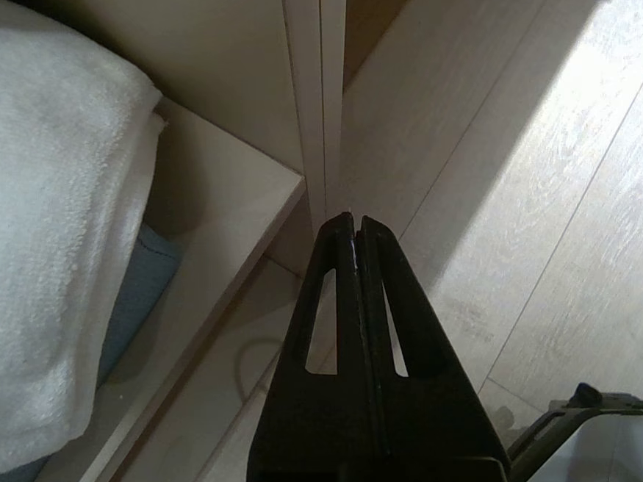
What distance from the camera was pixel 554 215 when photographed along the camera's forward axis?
697mm

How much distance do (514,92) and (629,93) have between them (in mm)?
178

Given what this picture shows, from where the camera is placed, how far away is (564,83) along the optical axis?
74.8cm

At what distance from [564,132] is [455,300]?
1.032 ft

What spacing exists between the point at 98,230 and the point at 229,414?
1.483 ft

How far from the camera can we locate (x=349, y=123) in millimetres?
734

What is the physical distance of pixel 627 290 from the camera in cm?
67.0

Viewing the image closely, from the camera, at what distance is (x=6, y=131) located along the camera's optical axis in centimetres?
15.5

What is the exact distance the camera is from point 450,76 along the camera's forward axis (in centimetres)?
75.1

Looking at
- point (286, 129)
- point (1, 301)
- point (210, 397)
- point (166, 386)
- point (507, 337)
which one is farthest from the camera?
point (507, 337)

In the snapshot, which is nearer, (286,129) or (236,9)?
(236,9)

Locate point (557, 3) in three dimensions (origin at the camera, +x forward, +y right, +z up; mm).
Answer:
(780, 385, 388)

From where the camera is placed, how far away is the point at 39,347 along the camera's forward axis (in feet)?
0.496

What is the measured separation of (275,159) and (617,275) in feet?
2.028

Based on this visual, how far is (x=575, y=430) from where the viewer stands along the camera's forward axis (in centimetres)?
39.5

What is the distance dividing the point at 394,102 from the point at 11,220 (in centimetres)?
66.3

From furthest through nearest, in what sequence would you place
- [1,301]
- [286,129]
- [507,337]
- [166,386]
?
[507,337] > [166,386] > [286,129] > [1,301]

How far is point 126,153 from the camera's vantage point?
17.5cm

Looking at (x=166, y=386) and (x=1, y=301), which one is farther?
(x=166, y=386)

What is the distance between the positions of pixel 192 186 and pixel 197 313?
68 millimetres

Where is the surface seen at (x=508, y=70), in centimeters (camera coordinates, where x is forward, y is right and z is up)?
(75.3, 29.4, 26.9)

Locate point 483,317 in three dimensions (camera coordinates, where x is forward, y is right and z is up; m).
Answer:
(0.662, 0.226, -0.107)

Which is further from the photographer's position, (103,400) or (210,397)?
(210,397)
